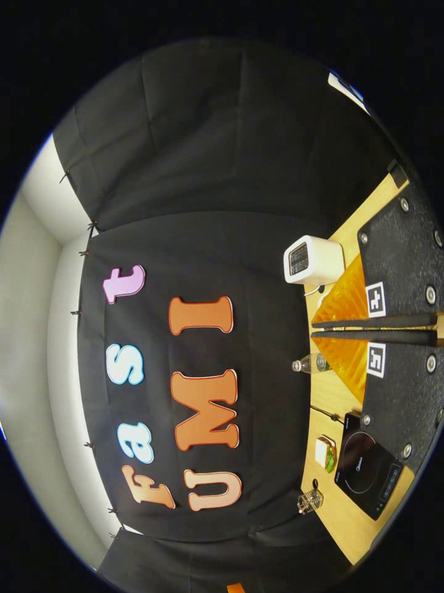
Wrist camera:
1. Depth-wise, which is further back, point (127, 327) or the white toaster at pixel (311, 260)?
point (127, 327)
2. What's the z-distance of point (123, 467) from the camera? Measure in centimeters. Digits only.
55.9
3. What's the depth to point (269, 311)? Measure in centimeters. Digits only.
83.4
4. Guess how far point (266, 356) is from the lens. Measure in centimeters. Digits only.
78.1
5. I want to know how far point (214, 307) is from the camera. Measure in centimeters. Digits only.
83.2
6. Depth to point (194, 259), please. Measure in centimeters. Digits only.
89.4
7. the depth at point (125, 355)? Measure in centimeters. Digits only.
77.7
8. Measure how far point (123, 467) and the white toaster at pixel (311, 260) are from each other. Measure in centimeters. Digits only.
123.5
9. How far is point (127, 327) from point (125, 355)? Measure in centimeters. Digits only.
12.9
